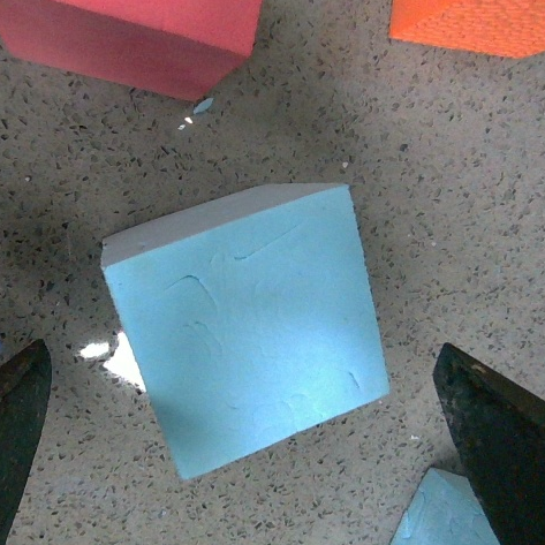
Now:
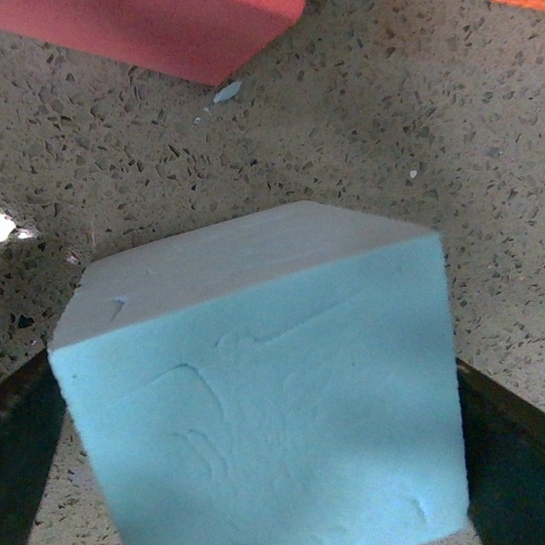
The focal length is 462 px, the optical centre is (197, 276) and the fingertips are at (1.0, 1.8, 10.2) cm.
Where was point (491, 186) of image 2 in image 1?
[404, 173]
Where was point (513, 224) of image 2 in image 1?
[423, 201]
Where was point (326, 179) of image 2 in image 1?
[280, 169]
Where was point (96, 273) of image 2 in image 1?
[114, 239]
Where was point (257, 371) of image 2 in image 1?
[237, 280]
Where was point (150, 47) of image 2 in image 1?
[145, 73]
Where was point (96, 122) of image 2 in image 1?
[105, 129]
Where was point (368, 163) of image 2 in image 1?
[310, 156]
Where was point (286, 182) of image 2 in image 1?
[249, 172]
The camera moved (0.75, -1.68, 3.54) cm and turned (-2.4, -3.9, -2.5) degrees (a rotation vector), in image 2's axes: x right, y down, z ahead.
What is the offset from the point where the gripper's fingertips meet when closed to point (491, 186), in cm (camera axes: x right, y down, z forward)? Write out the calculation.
Match in image 1: (404, 173)
Lens distortion: small
With the camera's turn undone = (404, 173) rotated by (2.4, 3.9, 2.5) degrees = (450, 159)
Disparity in x = 450 − 491 = -41 px
Pixels from centre = 450 − 197 = 253 px
Depth = (focal length × move right − pixels from centre × move ahead) ÷ disparity = (462 × 0.75 − 253 × 3.54) ÷ (-41) = (346.5 − 895.62) ÷ (-41) = -549.12 ÷ (-41) = 13.4 cm
Right of the camera = (x − centre x) × depth ÷ focal length = (491 − 197) × 13.4 ÷ 462 = 8.5 cm
Down from the camera = (y − centre y) × depth ÷ focal length = (186 − 276) × 13.4 ÷ 462 = -2.6 cm
From the fingertips = (right, down, depth) − fingertips = (8.5, -2.6, 13.4) − (1.0, 1.8, 10.2) = (7.5, -4.4, 3.2) cm
Between the fingers? no
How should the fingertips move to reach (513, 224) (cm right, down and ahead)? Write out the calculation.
Match in image 1: (423, 201)
Lens distortion: small
With the camera's turn undone = (423, 201) rotated by (2.4, 3.9, 2.5) degrees = (469, 189)
Disparity in x = 469 − 513 = -44 px
Pixels from centre = 469 − 197 = 272 px
Depth = (focal length × move right − pixels from centre × move ahead) ÷ disparity = (462 × 0.75 − 272 × 3.54) ÷ (-44) = (346.5 − 962.88) ÷ (-44) = -616.38 ÷ (-44) = 14.0 cm
Right of the camera = (x − centre x) × depth ÷ focal length = (513 − 197) × 14.0 ÷ 462 = 9.6 cm
Down from the camera = (y − centre y) × depth ÷ focal length = (224 − 276) × 14.0 ÷ 462 = -1.6 cm
From the fingertips = (right, down, depth) − fingertips = (9.6, -1.6, 14.0) − (1.0, 1.8, 10.2) = (8.6, -3.4, 3.8) cm
Between the fingers? no
